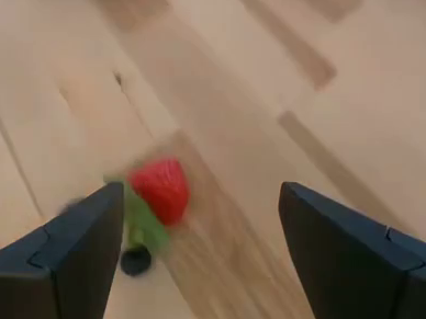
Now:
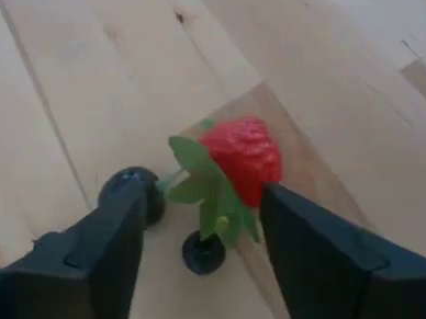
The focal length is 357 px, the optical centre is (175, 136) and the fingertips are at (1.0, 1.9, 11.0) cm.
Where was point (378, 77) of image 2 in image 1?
[261, 124]
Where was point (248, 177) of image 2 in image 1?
[163, 202]
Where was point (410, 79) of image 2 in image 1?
[283, 126]
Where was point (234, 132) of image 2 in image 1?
[152, 169]
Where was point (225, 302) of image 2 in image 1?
[153, 296]
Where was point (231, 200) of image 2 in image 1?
[151, 219]
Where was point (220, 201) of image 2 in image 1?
[143, 220]
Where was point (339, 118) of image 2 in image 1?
[235, 156]
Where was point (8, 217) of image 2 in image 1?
out of view
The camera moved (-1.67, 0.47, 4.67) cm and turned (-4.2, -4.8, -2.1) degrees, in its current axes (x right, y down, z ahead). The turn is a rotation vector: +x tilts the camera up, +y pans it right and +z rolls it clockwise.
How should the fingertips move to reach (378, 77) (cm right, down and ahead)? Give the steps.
In image 1: (261, 124)
Lens distortion: small
With the camera's turn undone = (261, 124) rotated by (4.2, 4.8, 2.1) degrees = (295, 101)
Parallax in x = 295 − 378 = -83 px
Pixels from centre = 295 − 175 = 120 px
Depth = (focal length × move right − pixels from centre × move ahead) / parallax = (357 × (-1.67) − 120 × 4.67) / (-83) = (-596.19 − 560.4) / (-83) = -1156.59 / (-83) = 13.9 cm
Right of the camera = (x − centre x) × depth / focal length = (378 − 175) × 13.9 / 357 = 7.9 cm
Down from the camera = (y − centre y) × depth / focal length = (77 − 136) × 13.9 / 357 = -2.3 cm
Offset = (right, down, depth) − fingertips = (7.9, -2.3, 13.9) − (1.0, 1.9, 11.0) = (6.9, -4.2, 2.9) cm
Between the fingers? no
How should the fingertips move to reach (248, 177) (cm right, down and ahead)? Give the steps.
In image 1: (163, 202)
Lens distortion: small
With the camera's turn undone = (163, 202) rotated by (4.2, 4.8, 2.1) degrees = (191, 175)
Parallax in x = 191 − 248 = -57 px
Pixels from centre = 191 − 175 = 16 px
Depth = (focal length × move right − pixels from centre × move ahead) / parallax = (357 × (-1.67) − 16 × 4.67) / (-57) = (-596.19 − 74.72) / (-57) = -670.91 / (-57) = 11.8 cm
Right of the camera = (x − centre x) × depth / focal length = (248 − 175) × 11.8 / 357 = 2.4 cm
Down from the camera = (y − centre y) × depth / focal length = (177 − 136) × 11.8 / 357 = 1.4 cm
Offset = (right, down, depth) − fingertips = (2.4, 1.4, 11.8) − (1.0, 1.9, 11.0) = (1.4, -0.5, 0.8) cm
Between the fingers? maybe
